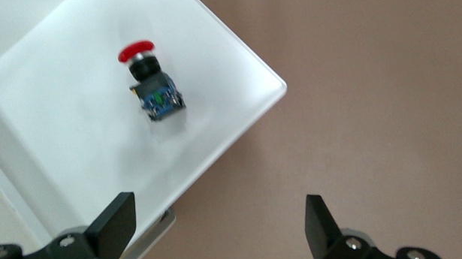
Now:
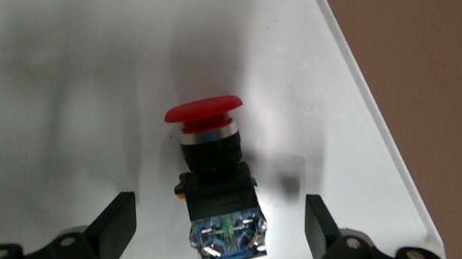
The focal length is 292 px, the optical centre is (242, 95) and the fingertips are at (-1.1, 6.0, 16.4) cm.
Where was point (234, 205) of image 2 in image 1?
[158, 85]
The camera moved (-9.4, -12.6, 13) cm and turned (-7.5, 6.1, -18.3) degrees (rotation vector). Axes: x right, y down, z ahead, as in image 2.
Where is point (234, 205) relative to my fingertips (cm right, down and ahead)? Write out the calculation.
Same point in image 1: (158, 85)
Lens distortion: small
With the camera's turn undone = (158, 85) rotated by (7.5, -6.1, 18.3) degrees = (136, 13)
Shift in y = 13 - 205 = -192 px
Pixels from centre = 13 - 95 = -82 px
Depth = (focal length * move down - pixels from centre * move ahead) / shift = (292 * (-12.6) - (-82) * 13) / (-192) = (-3679.2 - (-1066)) / (-192) = -2613.2 / (-192) = 13.6 cm
Right of the camera = (x - centre x) * depth / focal length = (234 - 242) * 13.6 / 292 = -0.4 cm
Down from the camera = (y - centre y) * depth / focal length = (205 - 95) * 13.6 / 292 = 5.1 cm
Offset = (right, down, depth) - fingertips = (-0.4, 5.1, 13.6) - (-1.1, 6.0, 16.4) = (0.7, -0.9, -2.8) cm
Between the fingers? maybe
